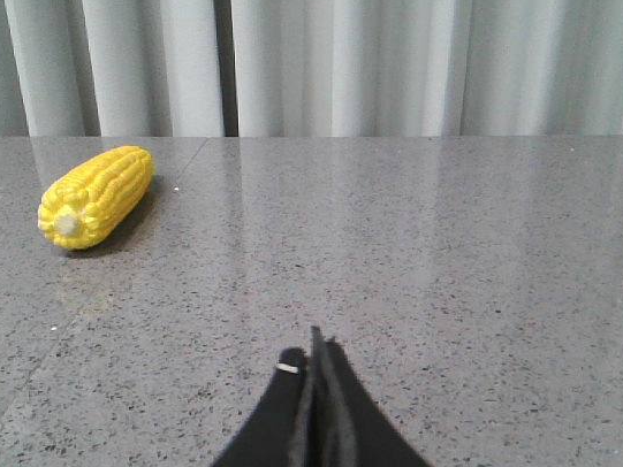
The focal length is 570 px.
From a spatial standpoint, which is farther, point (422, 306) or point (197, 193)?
point (197, 193)

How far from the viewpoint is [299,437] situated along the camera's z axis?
8.0 centimetres

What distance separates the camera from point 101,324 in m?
0.308

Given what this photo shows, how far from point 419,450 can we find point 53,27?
65.6 centimetres

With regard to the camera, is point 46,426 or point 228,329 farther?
point 228,329

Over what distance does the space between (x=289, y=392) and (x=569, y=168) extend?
22.14 inches

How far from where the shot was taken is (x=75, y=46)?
27.13 inches

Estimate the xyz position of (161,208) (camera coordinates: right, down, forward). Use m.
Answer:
(-0.126, -0.021, 0.474)

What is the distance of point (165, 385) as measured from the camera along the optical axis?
260 mm

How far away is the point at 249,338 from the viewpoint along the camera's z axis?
295 millimetres

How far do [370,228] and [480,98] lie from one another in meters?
0.349

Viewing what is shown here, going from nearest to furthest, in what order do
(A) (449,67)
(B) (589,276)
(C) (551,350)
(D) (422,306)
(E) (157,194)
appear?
1. (C) (551,350)
2. (D) (422,306)
3. (B) (589,276)
4. (E) (157,194)
5. (A) (449,67)

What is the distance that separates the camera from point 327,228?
43.2 centimetres

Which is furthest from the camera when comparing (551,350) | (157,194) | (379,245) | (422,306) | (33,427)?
(157,194)

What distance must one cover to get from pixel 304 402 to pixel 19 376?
22.8 cm

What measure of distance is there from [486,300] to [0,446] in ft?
0.829

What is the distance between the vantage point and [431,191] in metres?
0.512

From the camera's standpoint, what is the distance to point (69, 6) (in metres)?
0.669

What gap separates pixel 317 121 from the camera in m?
0.696

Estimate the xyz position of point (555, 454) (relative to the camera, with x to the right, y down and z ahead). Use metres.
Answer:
(0.094, 0.086, 0.222)

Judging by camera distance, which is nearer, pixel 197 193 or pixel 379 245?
pixel 379 245

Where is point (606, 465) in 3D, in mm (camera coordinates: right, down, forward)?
(111, 88, 218)

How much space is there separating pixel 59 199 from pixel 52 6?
406 mm
